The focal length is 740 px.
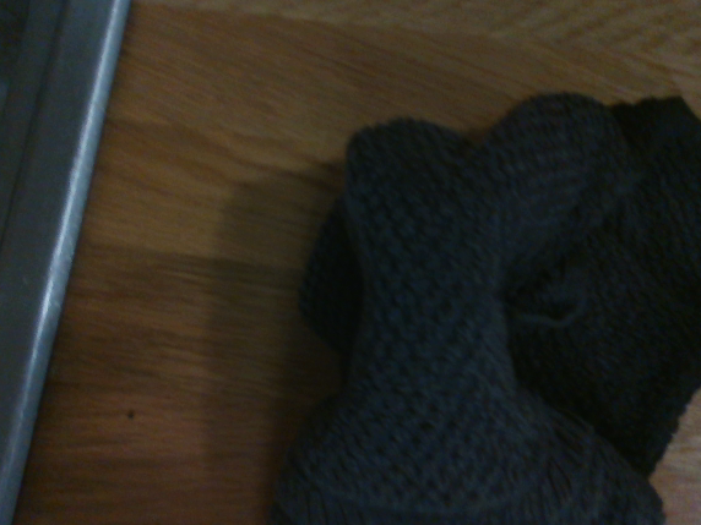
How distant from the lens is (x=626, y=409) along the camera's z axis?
261mm

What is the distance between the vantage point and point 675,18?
307mm

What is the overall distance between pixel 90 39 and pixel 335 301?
0.497ft

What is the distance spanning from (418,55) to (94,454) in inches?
8.17

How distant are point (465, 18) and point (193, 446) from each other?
0.680 ft

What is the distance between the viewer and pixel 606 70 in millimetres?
306

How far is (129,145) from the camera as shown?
1.029 ft

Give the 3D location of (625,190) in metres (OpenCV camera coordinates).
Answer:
(0.098, -0.026, 0.268)

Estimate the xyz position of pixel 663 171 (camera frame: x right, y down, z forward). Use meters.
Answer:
(0.116, -0.034, 0.278)

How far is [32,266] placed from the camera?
0.941ft

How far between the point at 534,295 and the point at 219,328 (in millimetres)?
123

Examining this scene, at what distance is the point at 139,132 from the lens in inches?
12.39

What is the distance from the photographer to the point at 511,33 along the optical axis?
1.024 ft

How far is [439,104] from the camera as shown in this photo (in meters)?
0.309

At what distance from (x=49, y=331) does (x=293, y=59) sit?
0.149m

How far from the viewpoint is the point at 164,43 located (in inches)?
12.71

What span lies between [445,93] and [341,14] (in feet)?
0.190

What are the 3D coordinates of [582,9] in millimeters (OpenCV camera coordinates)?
(96, -106, 311)
